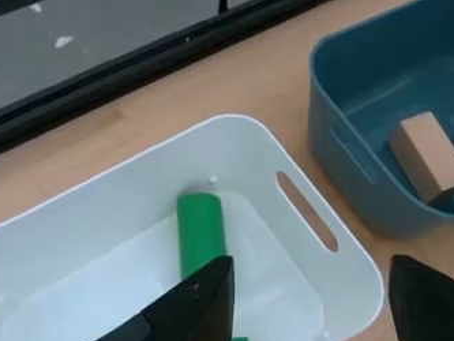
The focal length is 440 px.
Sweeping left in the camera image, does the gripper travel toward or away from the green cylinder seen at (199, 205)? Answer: toward
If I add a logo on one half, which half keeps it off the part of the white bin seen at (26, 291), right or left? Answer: right
